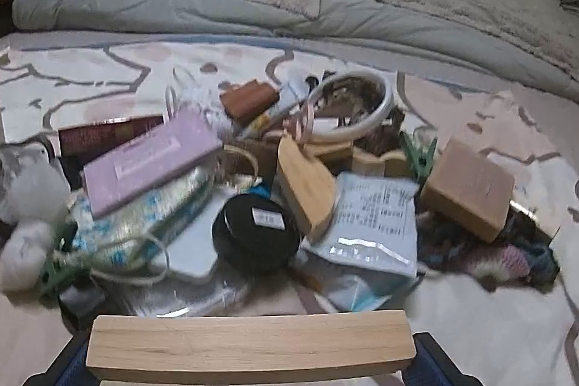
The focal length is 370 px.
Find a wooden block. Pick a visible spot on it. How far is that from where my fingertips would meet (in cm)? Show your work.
Where the fingertips would meet: at (257, 334), depth ≈ 12.9 cm
Wooden block: at (292, 348), depth ≈ 10.1 cm
Ahead = object depth - fingertip depth = 10.1 - 12.9 = -2.8 cm
Right of the fingertips ≈ 1.0 cm
Down from the fingertips ≈ -0.4 cm
Total distance = √(ahead² + right² + down²) = √((-2.8)² + 1.0² + (-0.4)²) = 3.0 cm
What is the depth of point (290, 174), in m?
0.239
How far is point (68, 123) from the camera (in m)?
0.364
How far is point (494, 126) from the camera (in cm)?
42.4
